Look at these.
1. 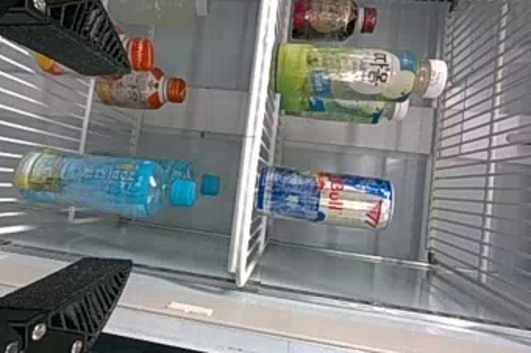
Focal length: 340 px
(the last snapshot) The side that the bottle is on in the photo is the left.
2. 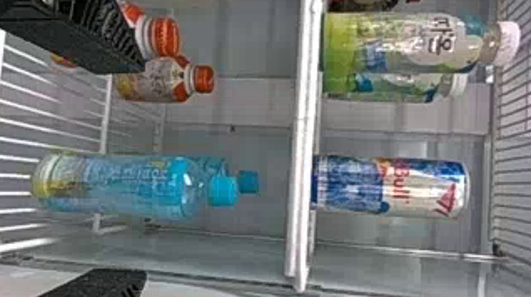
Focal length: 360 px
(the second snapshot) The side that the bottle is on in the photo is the left.
